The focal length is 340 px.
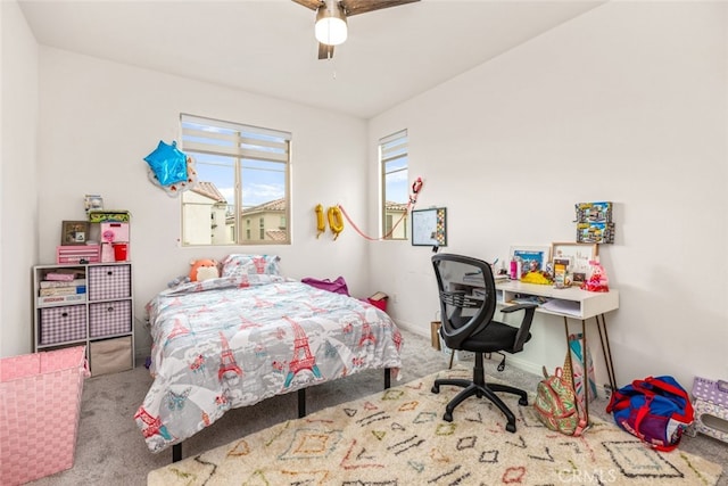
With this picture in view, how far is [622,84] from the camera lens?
2.35 metres

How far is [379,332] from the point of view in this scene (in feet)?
7.90

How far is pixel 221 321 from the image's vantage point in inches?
87.7

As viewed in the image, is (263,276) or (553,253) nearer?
(553,253)

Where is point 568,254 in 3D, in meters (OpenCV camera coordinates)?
(1.55, 0.09, 2.61)

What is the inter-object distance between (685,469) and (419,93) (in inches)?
147

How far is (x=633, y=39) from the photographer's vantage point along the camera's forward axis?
2.29 m

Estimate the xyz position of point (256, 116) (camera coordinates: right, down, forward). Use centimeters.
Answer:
(-124, -146, 396)

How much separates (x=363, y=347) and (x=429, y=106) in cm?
280

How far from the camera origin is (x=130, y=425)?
82.9 inches

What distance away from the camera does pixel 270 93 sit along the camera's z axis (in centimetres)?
395

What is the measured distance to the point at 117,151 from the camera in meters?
3.23

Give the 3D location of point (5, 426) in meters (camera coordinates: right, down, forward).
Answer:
(-1.63, 0.83, 1.56)

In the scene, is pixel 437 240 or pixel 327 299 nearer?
pixel 327 299

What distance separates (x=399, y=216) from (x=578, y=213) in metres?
2.17

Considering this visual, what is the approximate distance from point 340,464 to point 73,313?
2.53 meters

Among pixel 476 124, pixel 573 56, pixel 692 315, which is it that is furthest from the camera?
pixel 476 124

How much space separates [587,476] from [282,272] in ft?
10.9

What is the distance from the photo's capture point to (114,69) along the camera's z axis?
10.5ft

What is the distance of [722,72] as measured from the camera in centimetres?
197

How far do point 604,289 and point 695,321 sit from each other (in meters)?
0.48

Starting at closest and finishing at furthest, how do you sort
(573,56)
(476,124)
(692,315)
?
(692,315), (573,56), (476,124)

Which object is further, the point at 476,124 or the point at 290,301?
the point at 476,124
